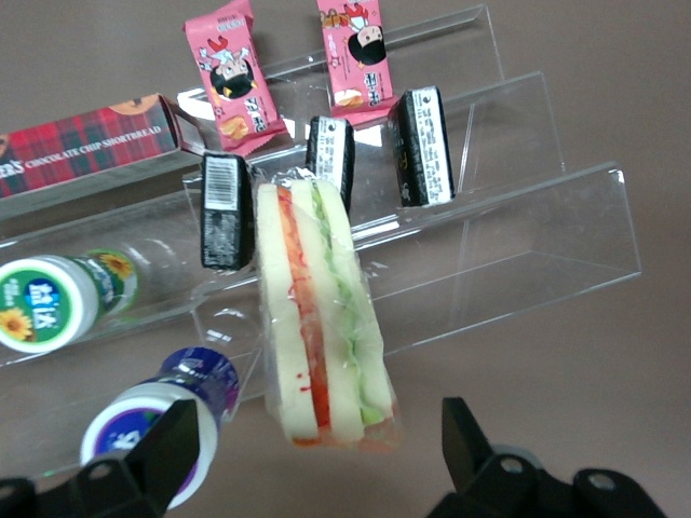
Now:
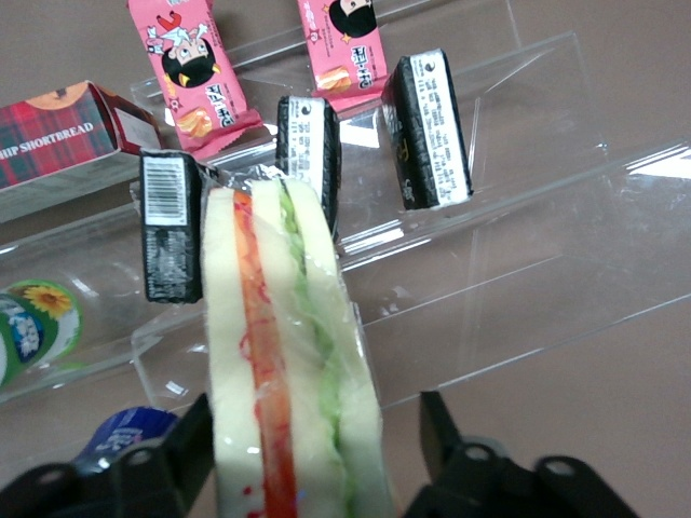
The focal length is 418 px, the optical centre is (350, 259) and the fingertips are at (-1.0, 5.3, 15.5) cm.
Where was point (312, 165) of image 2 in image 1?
[334, 169]
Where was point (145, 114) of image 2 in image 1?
[190, 117]
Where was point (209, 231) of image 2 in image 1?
[261, 215]
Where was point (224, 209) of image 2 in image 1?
[271, 200]
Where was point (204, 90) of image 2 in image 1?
[243, 101]
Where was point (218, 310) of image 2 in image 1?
[271, 269]
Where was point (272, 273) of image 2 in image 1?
[308, 246]
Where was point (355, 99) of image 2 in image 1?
[365, 114]
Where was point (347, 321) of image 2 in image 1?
[360, 281]
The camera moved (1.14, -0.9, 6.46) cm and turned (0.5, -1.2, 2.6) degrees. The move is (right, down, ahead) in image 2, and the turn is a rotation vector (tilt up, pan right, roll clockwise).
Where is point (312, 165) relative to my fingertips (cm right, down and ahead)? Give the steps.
Match in image 1: (334, 169)
Lens distortion: small
With the camera's turn undone = (334, 169) rotated by (-0.5, 1.2, -2.6) degrees = (339, 173)
Parallax in x = 339 - 312 = 27 px
Pixels from centre = 339 - 350 = -11 px
Depth = (focal length * move right - pixels from centre * move ahead) / parallax = (418 * 1.14 - (-11) * 6.46) / 27 = (476.52 - (-71.06)) / 27 = 547.58 / 27 = 20.3 cm
Right of the camera = (x - centre x) * depth / focal length = (312 - 350) * 20.3 / 418 = -1.8 cm
Down from the camera = (y - centre y) * depth / focal length = (165 - 259) * 20.3 / 418 = -4.6 cm
Offset = (right, down, depth) - fingertips = (-1.8, -4.6, 20.3) - (-1.0, 5.3, 15.5) = (-0.8, -9.9, 4.8) cm
Between the fingers? no
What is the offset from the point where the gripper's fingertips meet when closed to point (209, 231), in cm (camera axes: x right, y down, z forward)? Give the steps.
Match in image 1: (261, 215)
Lens distortion: small
With the camera's turn undone = (261, 215) rotated by (-0.5, 1.2, -2.6) degrees = (268, 223)
Parallax in x = 268 - 209 = 59 px
Pixels from centre = 268 - 350 = -82 px
Depth = (focal length * move right - pixels from centre * move ahead) / parallax = (418 * 1.14 - (-82) * 6.46) / 59 = (476.52 - (-529.72)) / 59 = 1006.24 / 59 = 17.1 cm
Right of the camera = (x - centre x) * depth / focal length = (209 - 350) * 17.1 / 418 = -5.8 cm
Down from the camera = (y - centre y) * depth / focal length = (231 - 259) * 17.1 / 418 = -1.1 cm
Offset = (right, down, depth) - fingertips = (-5.8, -1.1, 17.1) - (-1.0, 5.3, 15.5) = (-4.8, -6.4, 1.6) cm
Between the fingers? no
